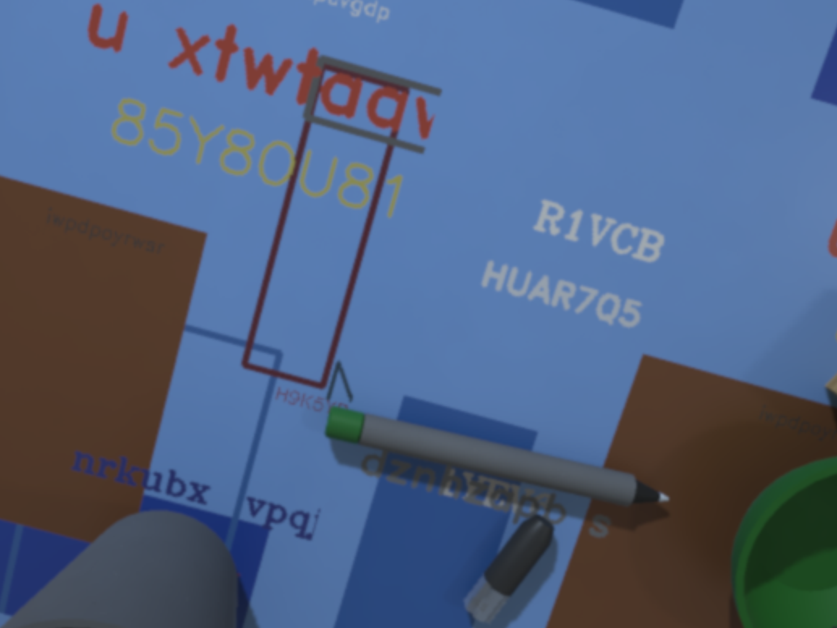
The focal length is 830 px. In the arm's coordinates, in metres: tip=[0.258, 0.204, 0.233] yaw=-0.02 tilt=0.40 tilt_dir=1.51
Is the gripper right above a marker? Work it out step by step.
Marker: pixel (488, 457)
Spot straight below the gripper: (373, 287)
Gap right in the image ≈ 0.044 m
Gap up in the image ≈ -0.064 m
Image right, in the arm's axes = (cos(yaw), sin(yaw)) = (cos(-0.02), sin(-0.02)) = (1.000, -0.020)
Image up, in the arm's axes = (-sin(yaw), cos(yaw)) = (0.020, 1.000)
Move = gap right × image right + gap up × image up = 0.044 × (1.000, -0.020) + (-0.064) × (0.020, 1.000) = (0.043, -0.065) m
Target = tip + move = (0.258, 0.204) + (0.043, -0.065) = (0.301, 0.139) m
Length of the move = √(0.043² + (-0.065)²) = 0.078 m
Lined up (within 0.02 m)? 0.078 ≥ 0.02, so no
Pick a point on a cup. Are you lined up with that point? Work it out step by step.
Cup: pixel (133, 596)
Spot straight below the gripper: (373, 287)
Gap right in the image ≈ -0.075 m
Gap up in the image ≈ -0.085 m
Image right, in the arm's axes = (cos(yaw), sin(yaw)) = (cos(-0.02), sin(-0.02)) = (1.000, -0.020)
Image up, in the arm's axes = (-sin(yaw), cos(yaw)) = (0.020, 1.000)
Move = gap right × image right + gap up × image up = -0.075 × (1.000, -0.020) + (-0.085) × (0.020, 1.000) = (-0.077, -0.084) m
Target = tip + move = (0.258, 0.204) + (-0.077, -0.084) = (0.181, 0.120) m
Length of the move = √((-0.077)² + (-0.084)²) = 0.114 m
Lined up (within 0.02 m)? 0.114 ≥ 0.02, so no
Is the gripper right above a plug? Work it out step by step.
Plug: pixel (509, 568)
Spot straight below the gripper: (373, 287)
Gap right in the image ≈ 0.054 m
Gap up in the image ≈ -0.111 m
Image right, in the arm's axes = (cos(yaw), sin(yaw)) = (cos(-0.02), sin(-0.02)) = (1.000, -0.020)
Image up, in the arm's axes = (-sin(yaw), cos(yaw)) = (0.020, 1.000)
Move = gap right × image right + gap up × image up = 0.054 × (1.000, -0.020) + (-0.111) × (0.020, 1.000) = (0.052, -0.112) m
Target = tip + move = (0.258, 0.204) + (0.052, -0.112) = (0.310, 0.092) m
Length of the move = √(0.052² + (-0.112)²) = 0.123 m
Lined up (within 0.02 m)? 0.123 ≥ 0.02, so no
